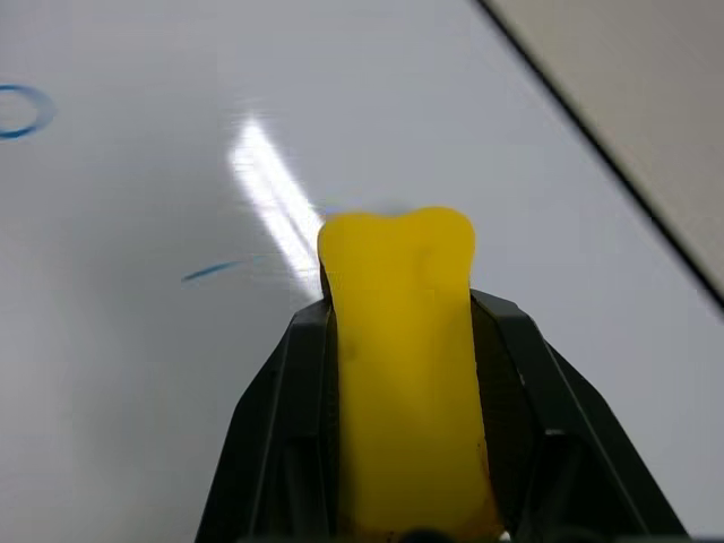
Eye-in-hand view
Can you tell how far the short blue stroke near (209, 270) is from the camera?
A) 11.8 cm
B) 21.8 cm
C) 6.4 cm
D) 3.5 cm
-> A
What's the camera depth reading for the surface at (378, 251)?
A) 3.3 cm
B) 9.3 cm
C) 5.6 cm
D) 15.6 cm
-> B
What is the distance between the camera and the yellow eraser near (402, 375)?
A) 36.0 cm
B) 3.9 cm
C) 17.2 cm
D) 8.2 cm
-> D
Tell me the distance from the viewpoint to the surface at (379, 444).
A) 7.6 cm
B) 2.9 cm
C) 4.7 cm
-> A
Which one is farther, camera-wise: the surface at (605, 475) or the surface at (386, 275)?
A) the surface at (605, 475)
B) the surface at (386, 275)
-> B
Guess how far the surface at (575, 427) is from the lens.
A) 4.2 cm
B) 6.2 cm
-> B
